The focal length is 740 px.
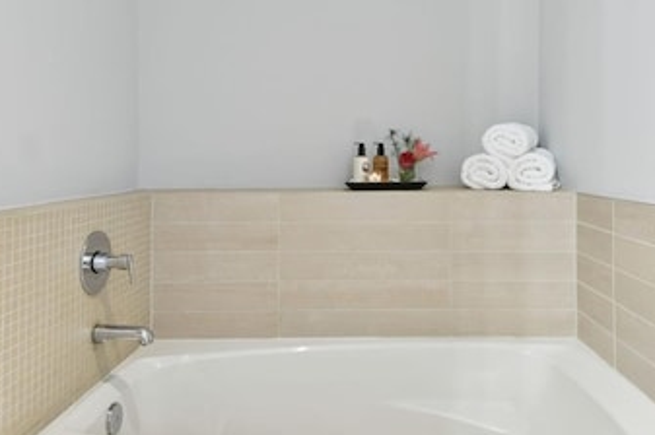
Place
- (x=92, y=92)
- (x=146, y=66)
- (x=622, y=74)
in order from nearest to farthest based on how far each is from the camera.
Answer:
(x=622, y=74)
(x=92, y=92)
(x=146, y=66)

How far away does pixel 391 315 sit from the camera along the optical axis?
2.31 metres

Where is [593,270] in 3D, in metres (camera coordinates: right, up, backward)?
(0.75, -0.15, -2.07)

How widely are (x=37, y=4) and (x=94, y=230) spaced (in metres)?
0.56

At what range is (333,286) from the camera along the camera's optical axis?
232 cm

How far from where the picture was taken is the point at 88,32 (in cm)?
208

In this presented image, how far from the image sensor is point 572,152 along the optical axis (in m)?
2.21

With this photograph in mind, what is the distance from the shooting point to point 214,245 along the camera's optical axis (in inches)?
92.2

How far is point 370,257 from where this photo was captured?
2304 millimetres

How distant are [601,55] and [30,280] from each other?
4.92ft

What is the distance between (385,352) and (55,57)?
48.5 inches

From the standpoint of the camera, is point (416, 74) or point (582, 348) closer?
point (582, 348)

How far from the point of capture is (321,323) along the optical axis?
2.33 metres

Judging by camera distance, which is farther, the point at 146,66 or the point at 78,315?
the point at 146,66

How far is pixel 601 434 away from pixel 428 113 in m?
1.27

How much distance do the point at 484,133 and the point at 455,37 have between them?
0.36 meters

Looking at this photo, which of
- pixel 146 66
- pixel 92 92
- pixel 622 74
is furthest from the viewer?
pixel 146 66

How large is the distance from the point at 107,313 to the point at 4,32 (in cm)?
77

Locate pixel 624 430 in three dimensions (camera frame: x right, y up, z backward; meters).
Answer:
(0.61, -0.44, -1.54)

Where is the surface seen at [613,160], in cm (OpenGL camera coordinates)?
(74, 15, -189)

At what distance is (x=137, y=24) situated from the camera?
2541 millimetres

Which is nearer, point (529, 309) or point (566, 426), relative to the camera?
point (566, 426)

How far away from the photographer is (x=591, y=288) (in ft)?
6.88
